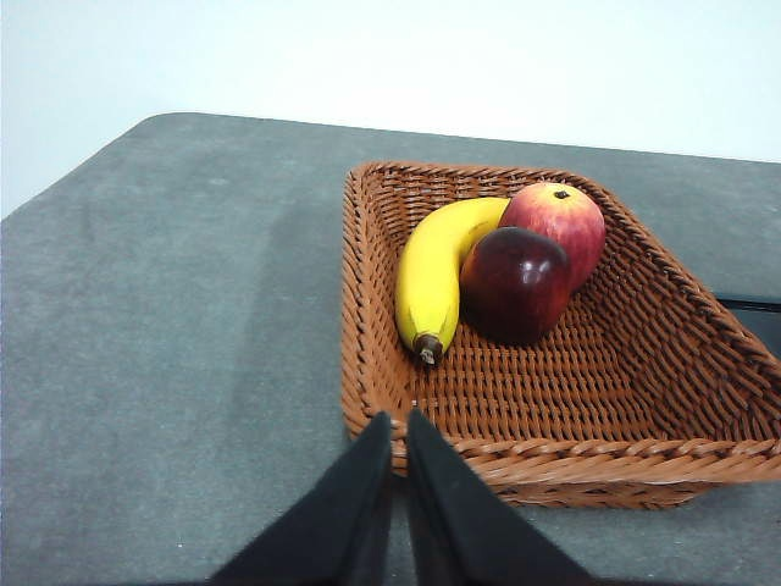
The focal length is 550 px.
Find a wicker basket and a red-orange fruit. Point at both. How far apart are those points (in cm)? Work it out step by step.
Wicker basket: pixel (365, 354), depth ≈ 23.3 cm
Red-orange fruit: pixel (559, 220), depth ≈ 34.5 cm
Gap across the image ≈ 13.4 cm
Depth gap = 34.5 − 23.3 = 11.2 cm
Straight-line distance = √(gap across the image² + depth gap²) = √(13.4² + 11.2²) = 17.5 cm
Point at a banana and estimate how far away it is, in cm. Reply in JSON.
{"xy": [435, 269], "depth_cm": 32.1}
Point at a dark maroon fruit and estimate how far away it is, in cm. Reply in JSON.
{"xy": [515, 283], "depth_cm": 30.6}
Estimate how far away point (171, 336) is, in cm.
33.5
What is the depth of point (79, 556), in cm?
21.5
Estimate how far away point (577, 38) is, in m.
0.671
